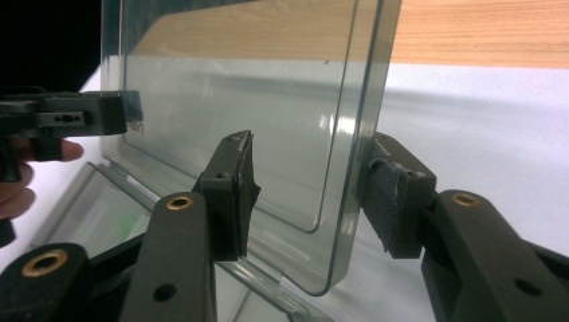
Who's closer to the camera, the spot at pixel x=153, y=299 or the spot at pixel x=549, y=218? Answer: The spot at pixel x=153, y=299.
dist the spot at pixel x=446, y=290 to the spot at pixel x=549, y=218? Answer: ~2.5 inches.
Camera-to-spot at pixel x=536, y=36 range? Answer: ~6.0 inches.
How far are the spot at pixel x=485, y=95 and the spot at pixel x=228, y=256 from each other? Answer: ~5.0 inches.
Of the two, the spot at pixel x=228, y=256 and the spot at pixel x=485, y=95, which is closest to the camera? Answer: The spot at pixel x=228, y=256.
